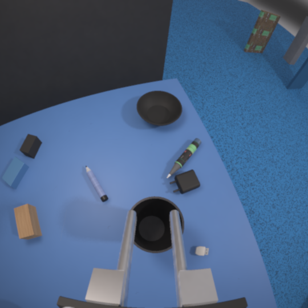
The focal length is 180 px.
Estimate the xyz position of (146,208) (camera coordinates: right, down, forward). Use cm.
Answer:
(-1.3, 9.1, 29.4)

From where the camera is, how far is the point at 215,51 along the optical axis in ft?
6.17

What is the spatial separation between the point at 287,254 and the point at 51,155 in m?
1.51

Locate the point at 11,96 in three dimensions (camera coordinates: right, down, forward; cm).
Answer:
(-49.6, -20.1, 48.2)

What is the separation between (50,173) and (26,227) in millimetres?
137

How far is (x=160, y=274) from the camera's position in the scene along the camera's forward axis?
0.30 m

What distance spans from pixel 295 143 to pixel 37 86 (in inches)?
75.96

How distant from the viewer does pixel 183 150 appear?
0.42 meters

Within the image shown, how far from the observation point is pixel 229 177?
0.40m

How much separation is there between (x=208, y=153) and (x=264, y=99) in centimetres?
163.1

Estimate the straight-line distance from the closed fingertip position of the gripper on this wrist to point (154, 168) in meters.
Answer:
0.25

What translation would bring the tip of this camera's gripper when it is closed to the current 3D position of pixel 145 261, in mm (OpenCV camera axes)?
(-17, 156, 167)

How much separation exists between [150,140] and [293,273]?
1437 mm

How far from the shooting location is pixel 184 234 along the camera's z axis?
33.8 centimetres

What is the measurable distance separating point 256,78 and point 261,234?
162.9 centimetres

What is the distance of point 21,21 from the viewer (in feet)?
0.98

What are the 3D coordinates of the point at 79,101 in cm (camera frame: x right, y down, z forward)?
(-20.8, -14.6, 47.0)

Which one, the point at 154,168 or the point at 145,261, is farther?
the point at 154,168

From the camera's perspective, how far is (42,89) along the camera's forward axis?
523 mm

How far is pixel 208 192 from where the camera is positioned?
0.38m

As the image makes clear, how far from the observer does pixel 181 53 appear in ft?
5.85
